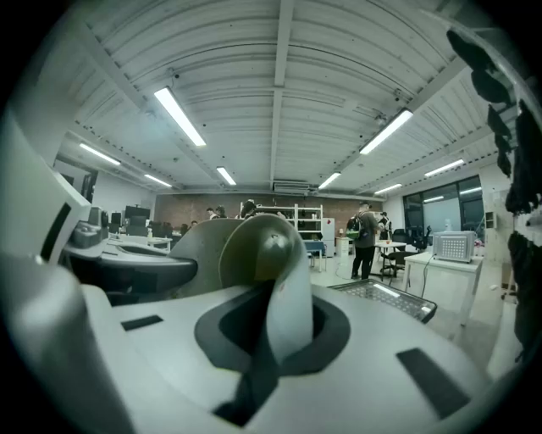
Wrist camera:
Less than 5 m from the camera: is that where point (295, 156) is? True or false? true
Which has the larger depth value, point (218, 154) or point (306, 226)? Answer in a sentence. Comparing point (306, 226) and point (218, 154), the more distant object is point (306, 226).
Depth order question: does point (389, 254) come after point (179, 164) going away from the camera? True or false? false
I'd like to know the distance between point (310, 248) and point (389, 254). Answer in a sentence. distance from point (310, 248) to point (389, 254) is roughly 1.74 m
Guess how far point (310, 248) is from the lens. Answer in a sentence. Along the camera's viewing axis, point (310, 248) is 3.04 m out.
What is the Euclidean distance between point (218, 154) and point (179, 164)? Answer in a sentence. Point (218, 154) and point (179, 164) are 1.40 m apart.
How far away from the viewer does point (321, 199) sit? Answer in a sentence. Point (321, 199) lies at roughly 5.07 m from the camera.
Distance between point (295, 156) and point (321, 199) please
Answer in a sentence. A string stretched from point (295, 156) to point (321, 199) would measure 2.62 m.
